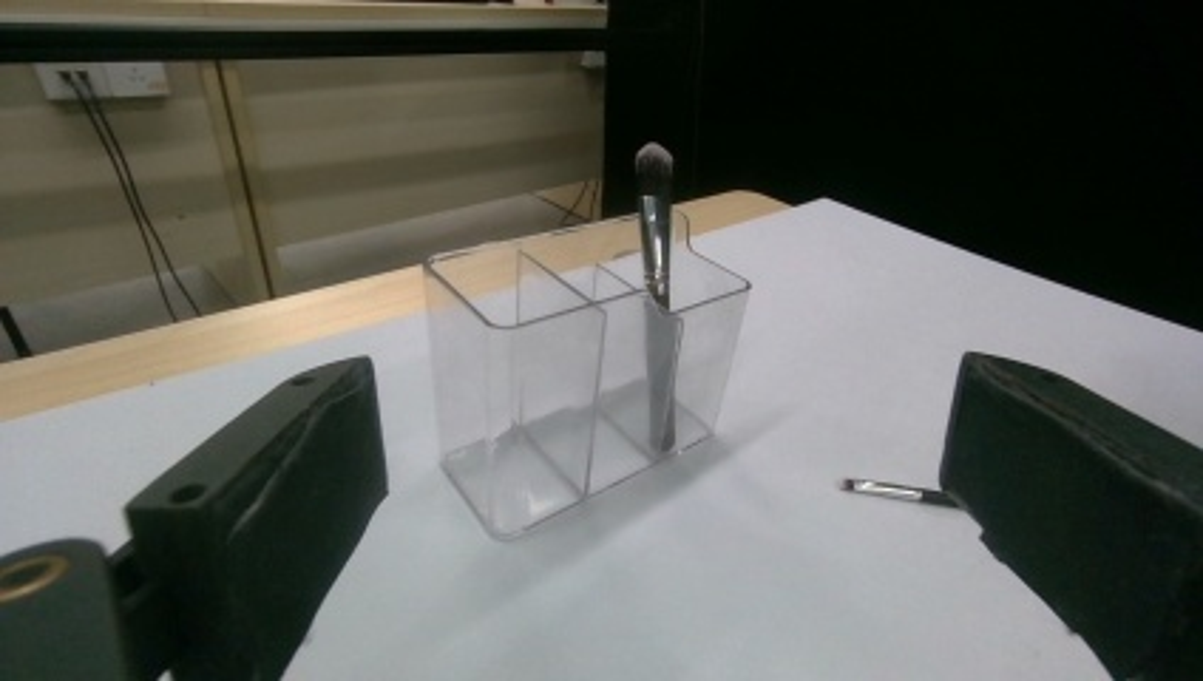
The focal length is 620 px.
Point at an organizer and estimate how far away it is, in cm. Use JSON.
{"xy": [591, 384], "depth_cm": 23.1}
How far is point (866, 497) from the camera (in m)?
0.285
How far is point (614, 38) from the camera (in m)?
1.244
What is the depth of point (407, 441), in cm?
28.9
